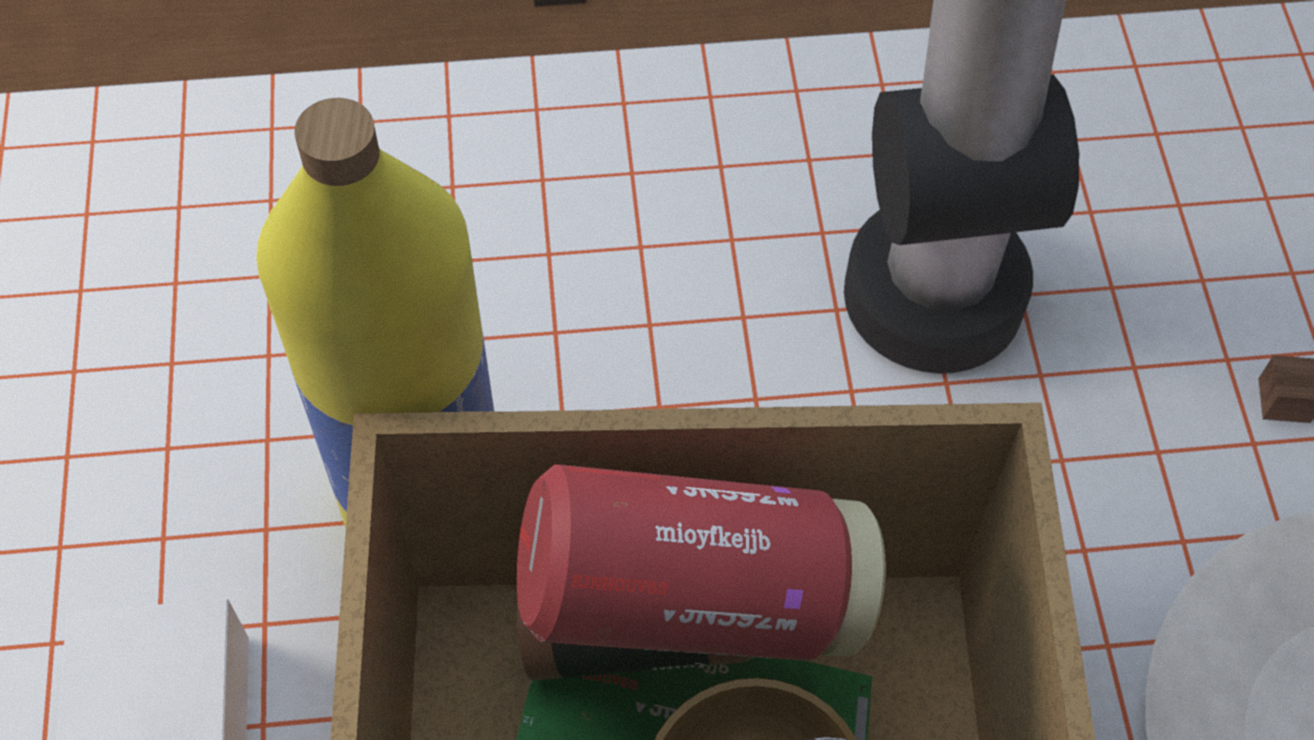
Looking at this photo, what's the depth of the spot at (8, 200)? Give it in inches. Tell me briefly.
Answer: The spot at (8, 200) sits about 39 inches away.
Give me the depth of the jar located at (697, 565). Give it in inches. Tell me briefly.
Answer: Maybe 27 inches.
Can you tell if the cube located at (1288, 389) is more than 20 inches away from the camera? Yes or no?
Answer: Yes
